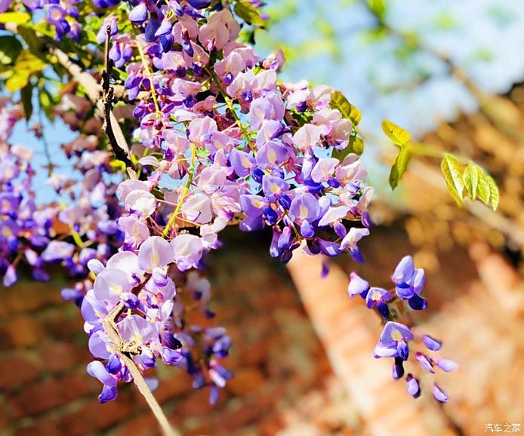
(1) How far into the scene is the hanging flower raceme near (401, 331), counting from the camera?
Solution: 520 millimetres
(2) does the surface at (333, 189) sit further than 1000 millimetres away from the lens
Solution: nope
(3) What distance separates the surface at (112, 369) from the camera?
Solution: 486 millimetres
(4) Compute the depth of the surface at (338, 118) in camera coordinates.
Solution: 553 millimetres
(5) Let me check the distance from the hanging flower raceme near (401, 331) to the surface at (112, 369).
Solution: 169 millimetres
(6) Estimate how far from the lens the surface at (113, 329) is.
Solution: 478 millimetres
(7) distance the surface at (333, 189) and the surface at (338, 118)
Solution: 48 millimetres
